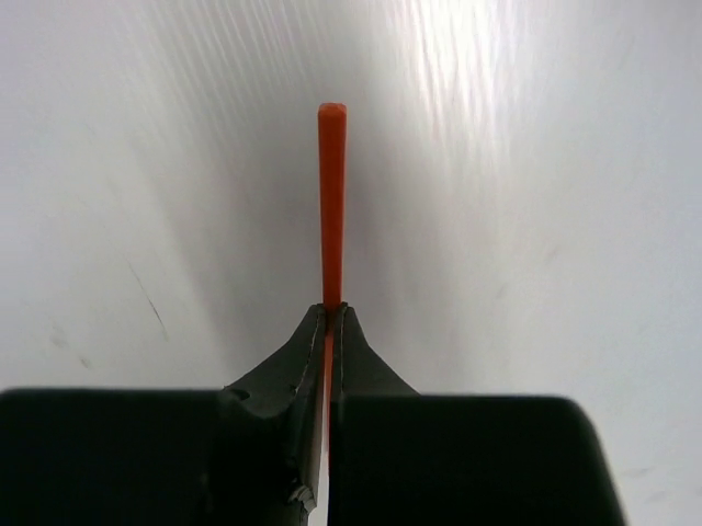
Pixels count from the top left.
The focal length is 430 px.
Is the distance from the camera to point (12, 367) greater than the distance to point (137, 228)?
Yep.
Is the distance from the camera to point (138, 99) greater than the distance to point (213, 374)?
Nope.
Could you estimate how far point (606, 122) is from the camera in m?
Approximately 0.154 metres.
I'd like the distance from the camera to point (559, 38). Use m.
Approximately 0.143 metres.
At what distance from the camera does point (179, 73) appear in m?
Approximately 0.154 metres.
Give an estimate of the distance between point (138, 99) and point (12, 367). Use m.
Approximately 0.159 metres.
